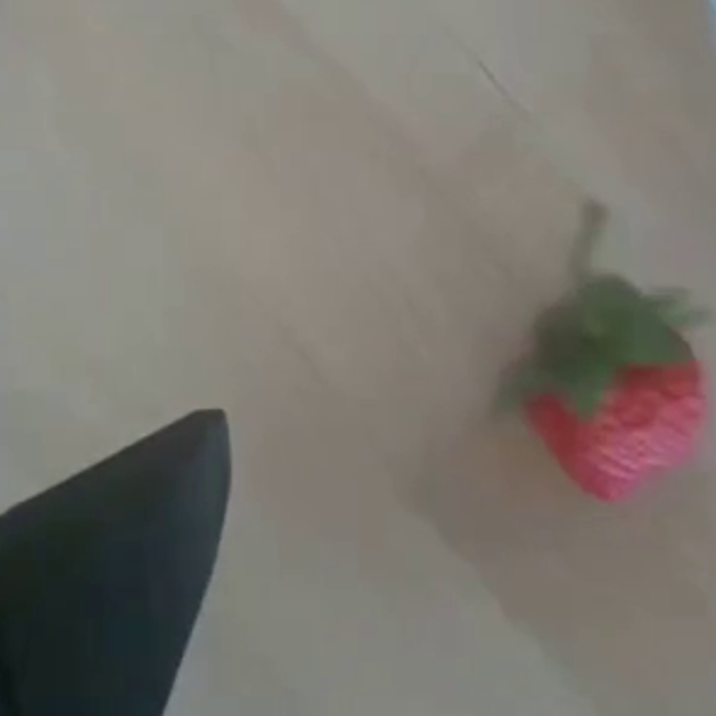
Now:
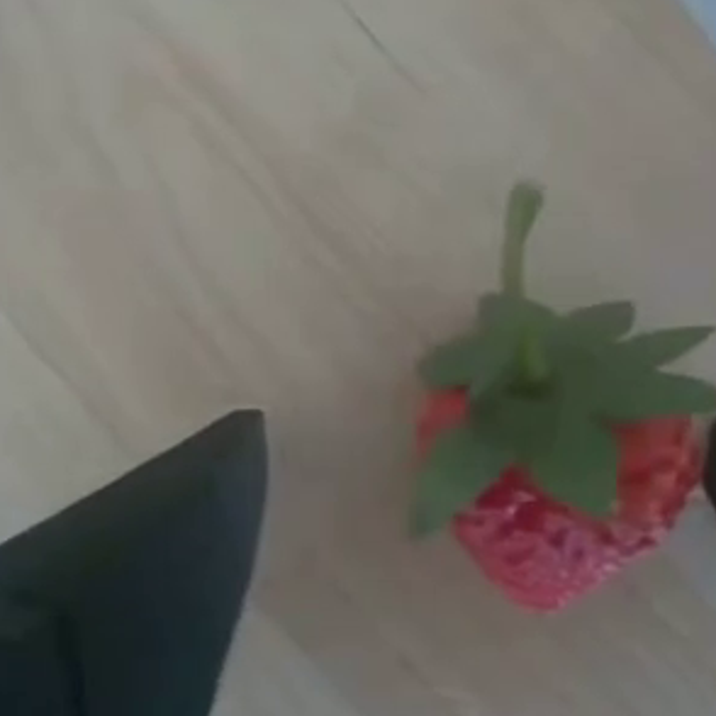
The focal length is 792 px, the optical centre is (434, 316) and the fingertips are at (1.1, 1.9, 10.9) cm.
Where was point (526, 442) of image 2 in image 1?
[591, 379]
